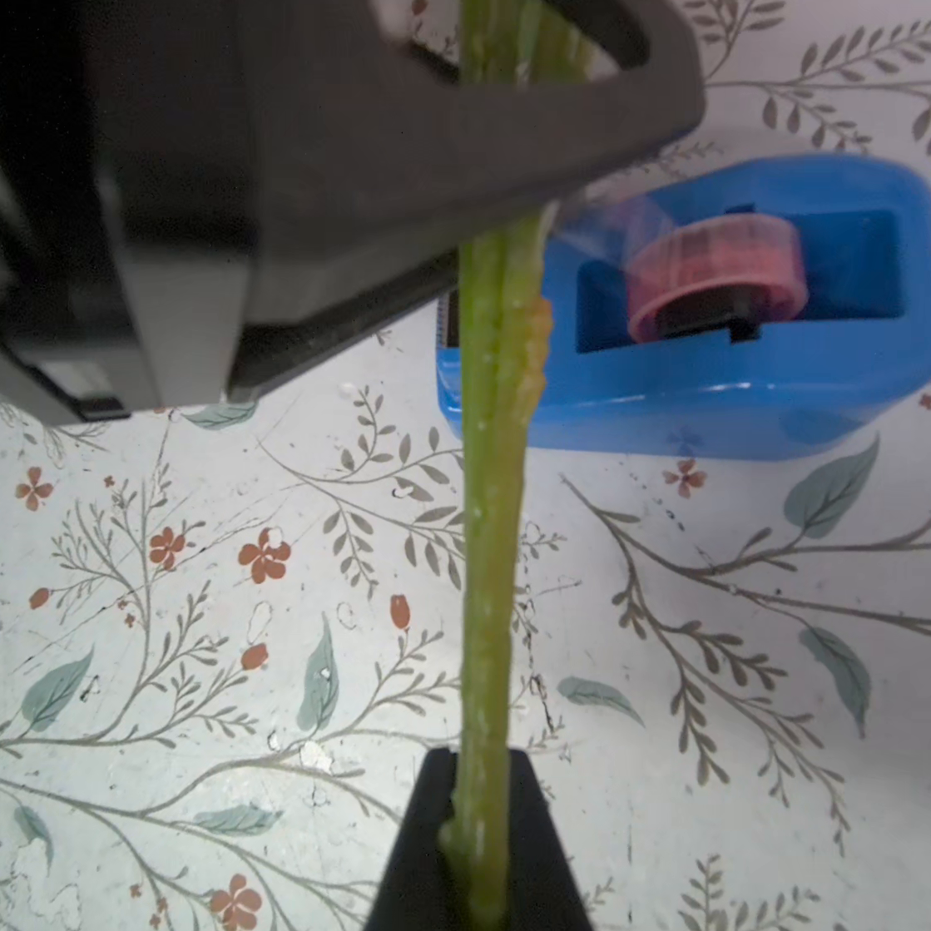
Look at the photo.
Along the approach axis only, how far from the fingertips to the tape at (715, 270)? 50 mm
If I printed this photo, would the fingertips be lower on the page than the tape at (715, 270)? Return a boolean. True
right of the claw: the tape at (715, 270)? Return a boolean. True
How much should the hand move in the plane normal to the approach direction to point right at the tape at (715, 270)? Right: 45 mm, up: 71 mm
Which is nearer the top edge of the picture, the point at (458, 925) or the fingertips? The fingertips
